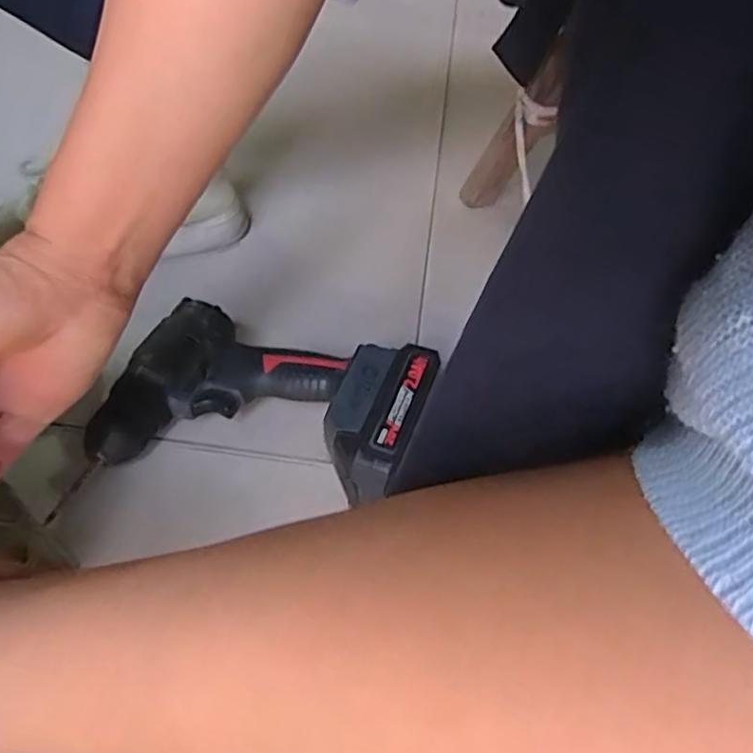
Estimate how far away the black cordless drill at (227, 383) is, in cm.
44.3
